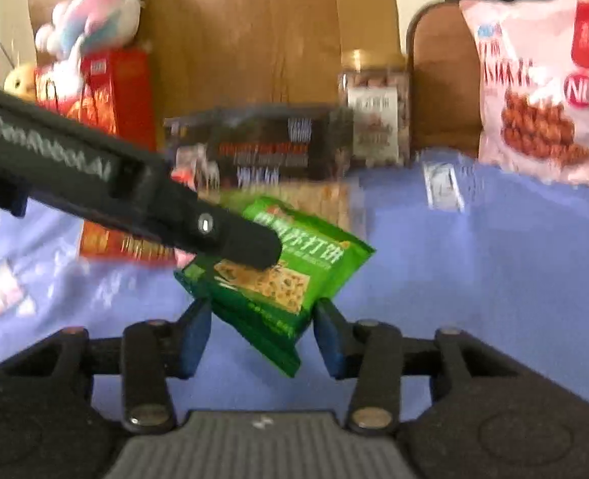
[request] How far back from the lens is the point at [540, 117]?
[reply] 35.7 centimeters.
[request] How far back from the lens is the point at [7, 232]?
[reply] 34.0 centimeters.
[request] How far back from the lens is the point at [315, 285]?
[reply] 14.2 centimeters.
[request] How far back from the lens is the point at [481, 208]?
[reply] 30.5 centimeters.
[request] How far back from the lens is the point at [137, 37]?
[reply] 56.5 centimeters.
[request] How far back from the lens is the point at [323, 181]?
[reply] 37.2 centimeters.
